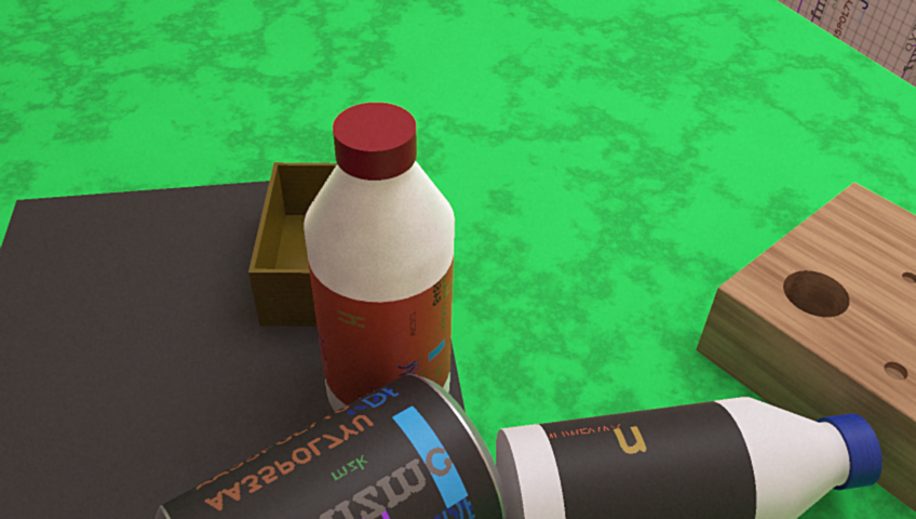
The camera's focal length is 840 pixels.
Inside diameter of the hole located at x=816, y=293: 0.030 metres
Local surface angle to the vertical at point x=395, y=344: 0°
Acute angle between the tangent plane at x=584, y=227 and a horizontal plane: 0°
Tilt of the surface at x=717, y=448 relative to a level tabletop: 12°
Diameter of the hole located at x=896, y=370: 0.010 metres
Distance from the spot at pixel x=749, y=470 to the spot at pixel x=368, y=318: 0.156 metres
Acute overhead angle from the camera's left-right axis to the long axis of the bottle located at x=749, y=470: 10°
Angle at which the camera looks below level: 44°
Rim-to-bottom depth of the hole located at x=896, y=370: 0.004 metres
